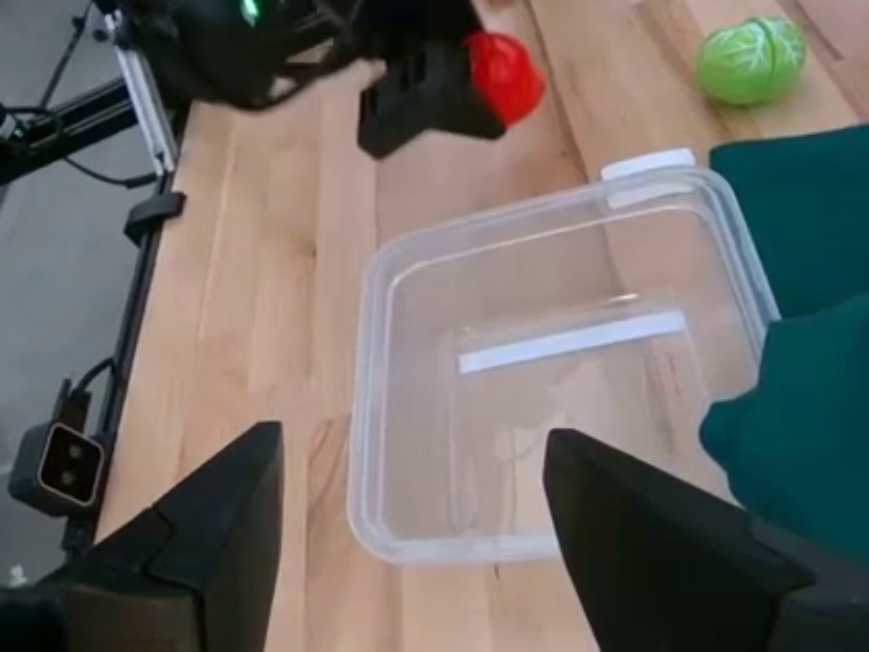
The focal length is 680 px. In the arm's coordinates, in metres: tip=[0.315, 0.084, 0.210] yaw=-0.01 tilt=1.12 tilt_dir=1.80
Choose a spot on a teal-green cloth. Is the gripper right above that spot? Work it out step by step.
Teal-green cloth: at (861, 448)
Where the gripper would land: below the picture
Offset right in the picture ≈ 0.092 m
Offset up in the picture ≈ 0.042 m
Picture right, in the arm's axes = (cos(yaw), sin(yaw)) = (cos(-0.01), sin(-0.01)) = (1.000, -0.010)
Picture up, in the arm's axes = (-sin(yaw), cos(yaw)) = (0.010, 1.000)
Move = offset right × picture right + offset up × picture up = 0.092 × (1.000, -0.010) + 0.042 × (0.010, 1.000) = (0.092, 0.041) m
Goal = tip + move = (0.315, 0.084) + (0.092, 0.041) = (0.407, 0.125) m
Length of the move = √(0.092² + 0.041²) = 0.101 m
Lined up (within 0.02 m)? 0.101 ≥ 0.02, so no
